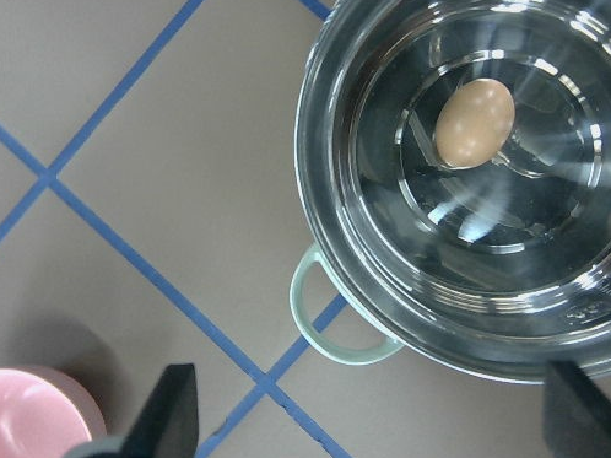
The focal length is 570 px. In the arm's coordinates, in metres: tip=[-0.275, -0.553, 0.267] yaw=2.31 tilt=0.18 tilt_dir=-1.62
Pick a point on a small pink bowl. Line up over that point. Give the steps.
Small pink bowl: at (6, 415)
Spot straight below the gripper: (379, 287)
Error right in the picture: about -0.293 m
Error up in the picture: about -0.123 m
Picture right, in the arm's axes = (cos(yaw), sin(yaw)) = (cos(2.31), sin(2.31)) = (-0.674, 0.739)
Picture up, in the arm's axes = (-sin(yaw), cos(yaw)) = (-0.739, -0.674)
Move = error right * picture right + error up * picture up = -0.293 * (-0.674, 0.739) + (-0.123) * (-0.739, -0.674) = (0.288, -0.134) m
Goal = tip + move = (-0.275, -0.553) + (0.288, -0.134) = (0.013, -0.687) m
Length of the move = sqrt(0.288^2 + (-0.134)^2) = 0.318 m
Already lined up (within 0.02 m)? 0.318 >= 0.02, so no
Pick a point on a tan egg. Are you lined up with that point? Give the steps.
Tan egg: at (475, 120)
Spot straight below the gripper: (379, 287)
Error right in the picture: about 0.057 m
Error up in the picture: about 0.091 m
Picture right, in the arm's axes = (cos(yaw), sin(yaw)) = (cos(2.31), sin(2.31)) = (-0.674, 0.739)
Picture up, in the arm's axes = (-sin(yaw), cos(yaw)) = (-0.739, -0.674)
Move = error right * picture right + error up * picture up = 0.057 * (-0.674, 0.739) + 0.091 * (-0.739, -0.674) = (-0.106, -0.019) m
Goal = tip + move = (-0.275, -0.553) + (-0.106, -0.019) = (-0.381, -0.572) m
Length of the move = sqrt((-0.106)^2 + (-0.019)^2) = 0.108 m
Lined up (within 0.02 m)? 0.108 >= 0.02, so no
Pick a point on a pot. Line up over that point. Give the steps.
Pot: at (562, 248)
Spot straight below the gripper: (379, 287)
Error right in the picture: about 0.114 m
Error up in the picture: about 0.011 m
Picture right, in the arm's axes = (cos(yaw), sin(yaw)) = (cos(2.31), sin(2.31)) = (-0.674, 0.739)
Picture up, in the arm's axes = (-sin(yaw), cos(yaw)) = (-0.739, -0.674)
Move = error right * picture right + error up * picture up = 0.114 * (-0.674, 0.739) + 0.011 * (-0.739, -0.674) = (-0.085, 0.077) m
Goal = tip + move = (-0.275, -0.553) + (-0.085, 0.077) = (-0.360, -0.476) m
Length of the move = sqrt((-0.085)^2 + 0.077^2) = 0.115 m
Already lined up (within 0.02 m)? 0.115 >= 0.02, so no
